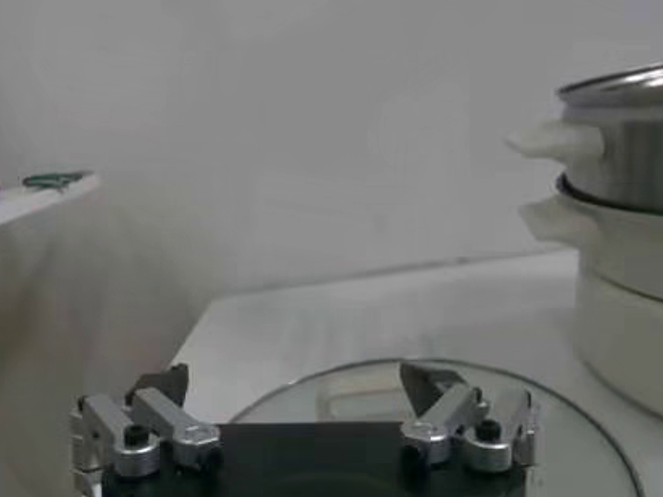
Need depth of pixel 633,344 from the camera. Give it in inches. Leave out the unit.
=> 15.1
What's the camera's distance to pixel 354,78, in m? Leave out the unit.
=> 0.677
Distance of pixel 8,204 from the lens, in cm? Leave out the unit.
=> 45.6
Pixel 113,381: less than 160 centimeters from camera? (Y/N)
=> Y
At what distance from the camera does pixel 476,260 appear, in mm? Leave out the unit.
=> 731
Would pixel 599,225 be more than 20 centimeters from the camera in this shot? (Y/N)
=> Y
